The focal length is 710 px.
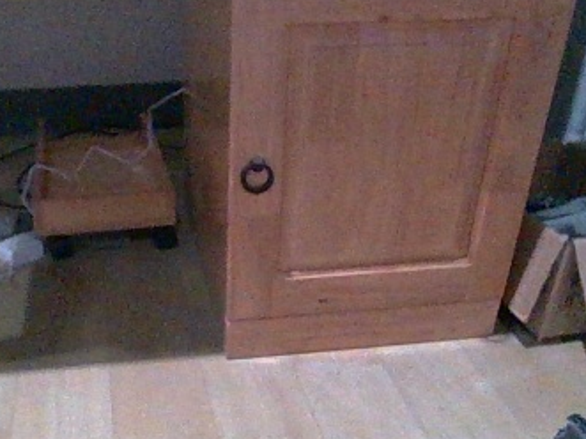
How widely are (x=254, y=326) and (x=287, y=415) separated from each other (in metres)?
0.174

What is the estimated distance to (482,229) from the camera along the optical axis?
1042mm

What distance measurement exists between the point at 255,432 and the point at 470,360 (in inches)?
13.41

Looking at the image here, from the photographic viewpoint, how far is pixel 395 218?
3.320 feet

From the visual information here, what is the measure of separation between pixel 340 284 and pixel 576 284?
0.333 metres

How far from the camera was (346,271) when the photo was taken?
40.58 inches

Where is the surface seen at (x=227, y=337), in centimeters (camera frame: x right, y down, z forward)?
(-9.7, 17.4, 102.7)

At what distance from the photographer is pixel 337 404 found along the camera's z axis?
0.921 metres

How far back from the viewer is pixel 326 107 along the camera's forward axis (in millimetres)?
911

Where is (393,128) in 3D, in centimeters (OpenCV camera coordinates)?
(12.7, -11.6, 94.7)

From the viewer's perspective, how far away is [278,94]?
0.888 m

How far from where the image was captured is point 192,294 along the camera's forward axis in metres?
1.123

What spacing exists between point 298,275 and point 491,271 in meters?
0.289

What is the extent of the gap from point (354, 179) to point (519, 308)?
0.353 meters

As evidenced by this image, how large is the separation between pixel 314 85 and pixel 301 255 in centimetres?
24.3

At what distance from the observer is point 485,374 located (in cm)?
99.6

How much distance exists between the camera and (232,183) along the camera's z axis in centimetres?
92.9

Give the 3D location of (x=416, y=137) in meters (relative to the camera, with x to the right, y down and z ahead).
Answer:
(0.159, -0.105, 0.961)
